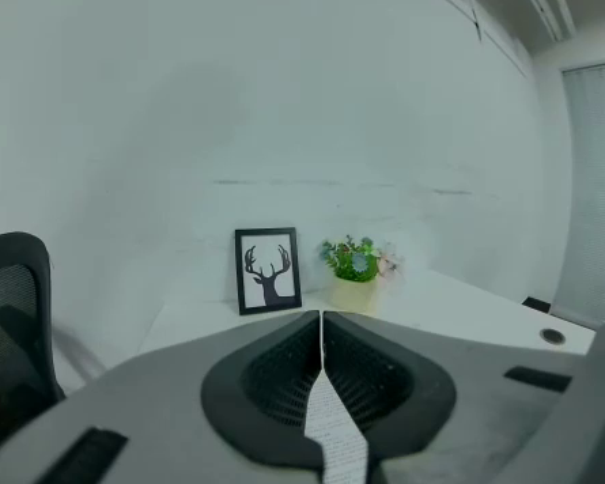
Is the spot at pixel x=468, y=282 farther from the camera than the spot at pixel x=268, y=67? yes
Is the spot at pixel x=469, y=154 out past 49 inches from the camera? no
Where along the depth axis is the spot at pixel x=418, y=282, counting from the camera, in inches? 24.4
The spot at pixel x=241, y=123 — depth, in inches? 17.3
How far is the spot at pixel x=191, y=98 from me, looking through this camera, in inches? 15.4
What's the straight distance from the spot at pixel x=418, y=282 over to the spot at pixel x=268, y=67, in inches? 30.8
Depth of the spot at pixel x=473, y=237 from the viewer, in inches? 31.1
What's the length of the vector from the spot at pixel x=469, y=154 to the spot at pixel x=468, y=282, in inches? 24.4
